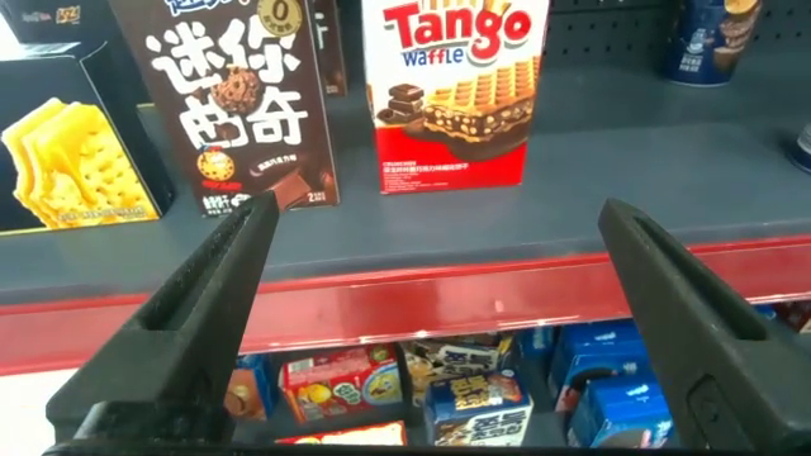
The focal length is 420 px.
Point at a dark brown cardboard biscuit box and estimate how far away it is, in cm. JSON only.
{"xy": [241, 103], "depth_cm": 22.5}
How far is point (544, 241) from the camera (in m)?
0.242
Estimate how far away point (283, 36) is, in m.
0.206
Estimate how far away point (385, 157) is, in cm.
26.7
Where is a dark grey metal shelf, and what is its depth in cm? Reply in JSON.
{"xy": [556, 208], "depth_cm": 26.9}
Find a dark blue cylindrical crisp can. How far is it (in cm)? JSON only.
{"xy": [716, 37], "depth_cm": 38.1}
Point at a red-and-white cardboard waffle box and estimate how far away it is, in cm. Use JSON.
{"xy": [458, 88], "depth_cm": 24.2}
